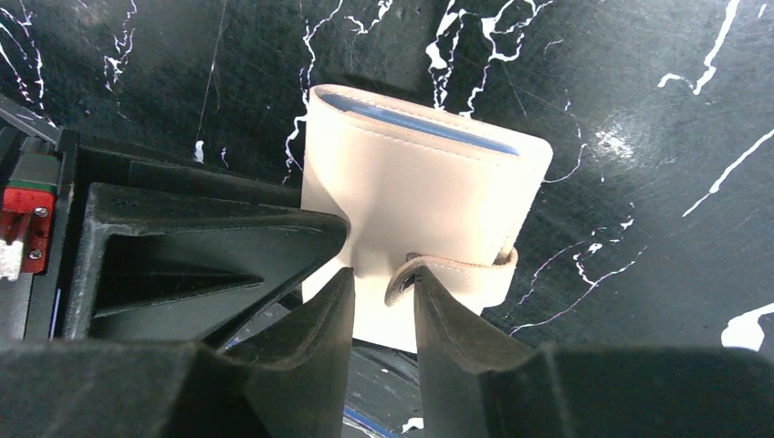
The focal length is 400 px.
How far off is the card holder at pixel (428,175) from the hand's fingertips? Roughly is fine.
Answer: Right now, the card holder is 4 centimetres from the gripper tips.
